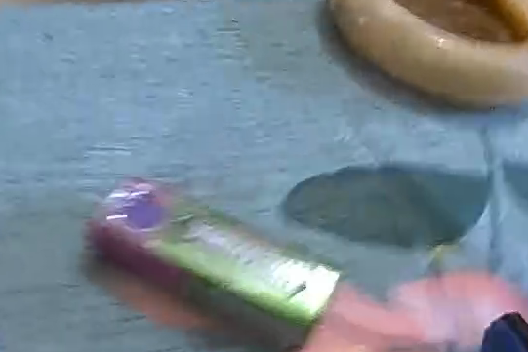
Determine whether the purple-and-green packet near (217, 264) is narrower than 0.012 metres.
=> nope
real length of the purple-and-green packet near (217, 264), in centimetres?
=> 8.0 centimetres
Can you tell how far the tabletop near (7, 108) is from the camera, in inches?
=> 9.4 inches
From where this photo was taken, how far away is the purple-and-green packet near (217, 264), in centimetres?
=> 18.5 centimetres
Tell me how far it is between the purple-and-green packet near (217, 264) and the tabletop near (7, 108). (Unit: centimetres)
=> 11.9 centimetres
